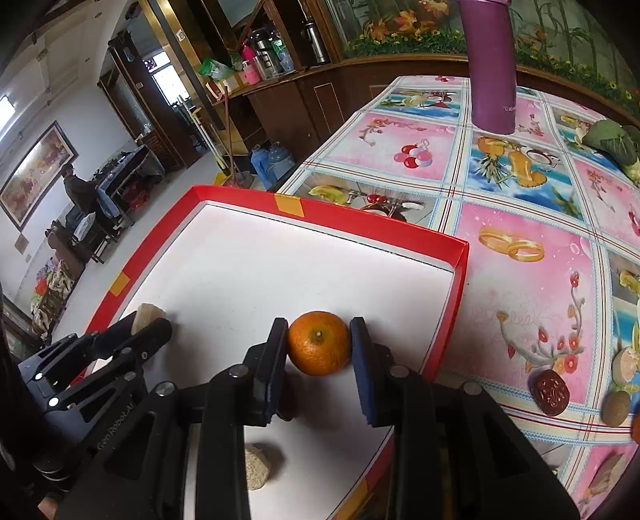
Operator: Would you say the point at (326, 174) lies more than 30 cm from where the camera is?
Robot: no
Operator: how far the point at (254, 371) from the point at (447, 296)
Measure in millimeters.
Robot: About 109 mm apart.
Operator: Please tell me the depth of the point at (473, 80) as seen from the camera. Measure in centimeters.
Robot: 18.8 cm from the camera.
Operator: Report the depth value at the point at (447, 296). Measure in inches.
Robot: That's 5.0 in.
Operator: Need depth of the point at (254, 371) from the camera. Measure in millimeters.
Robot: I'd estimate 78 mm.
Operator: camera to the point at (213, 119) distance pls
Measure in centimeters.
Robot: It's 165.9 cm away.
